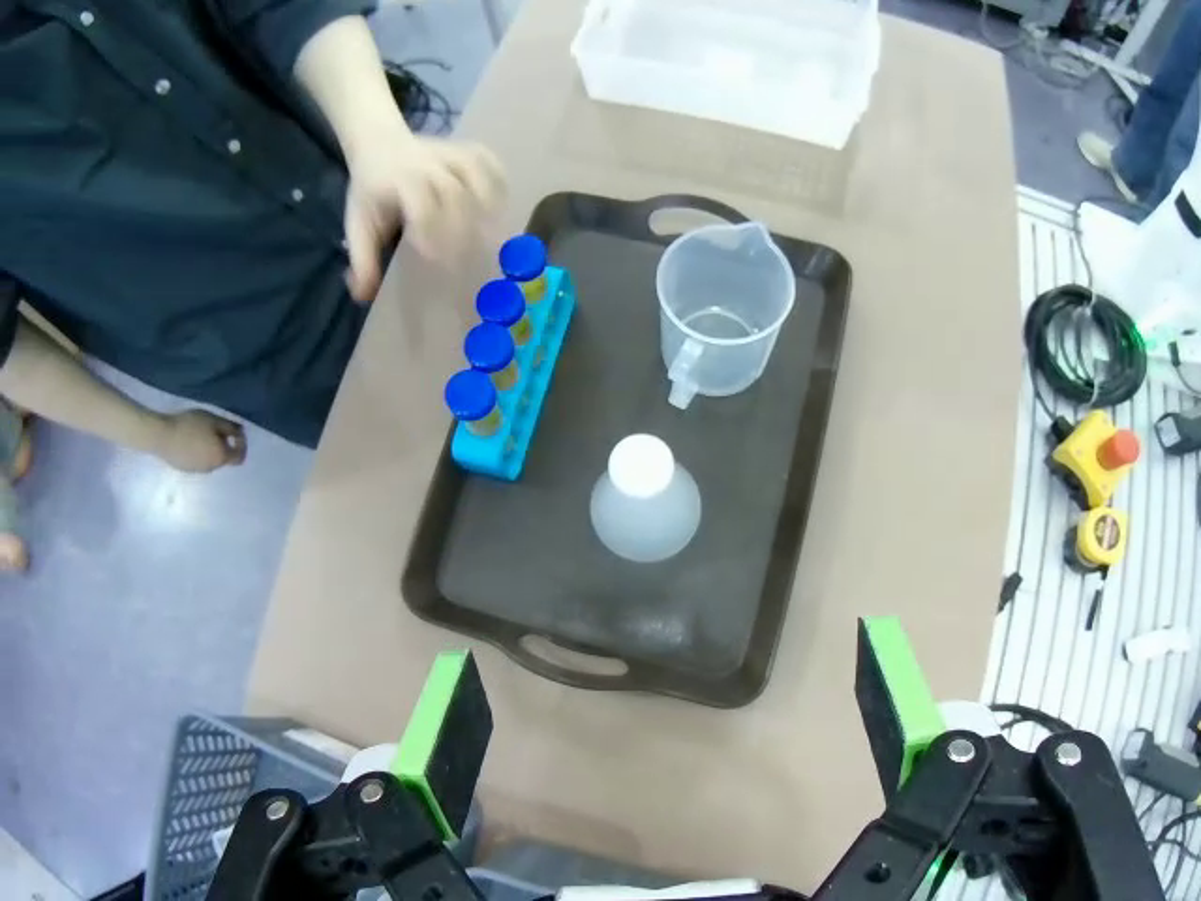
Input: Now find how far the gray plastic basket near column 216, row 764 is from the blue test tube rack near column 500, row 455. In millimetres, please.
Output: 340mm
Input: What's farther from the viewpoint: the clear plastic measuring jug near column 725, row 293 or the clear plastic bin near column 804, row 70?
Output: the clear plastic bin
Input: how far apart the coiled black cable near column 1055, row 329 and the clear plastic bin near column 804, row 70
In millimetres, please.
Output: 417mm
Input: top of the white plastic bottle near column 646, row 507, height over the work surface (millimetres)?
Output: 149mm
